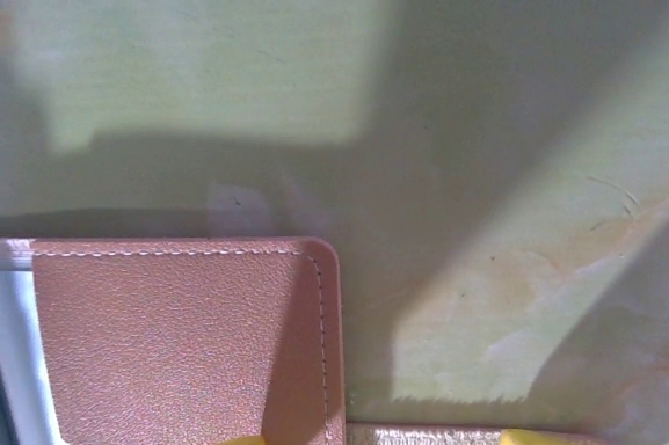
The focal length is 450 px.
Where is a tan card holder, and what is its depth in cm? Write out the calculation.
Pixel: (183, 344)
Edges: (54, 400), (342, 395)
Apparent size = sqrt((342 - 54)**2 + (400 - 395)**2) = 288 px
Actual size ~ 5.9 cm
Depth = focal length * actual size / apparent size = 450 * 5.9 / 288 = 9.2 cm
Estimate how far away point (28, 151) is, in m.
0.086
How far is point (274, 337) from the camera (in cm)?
8.8
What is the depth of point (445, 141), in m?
0.081
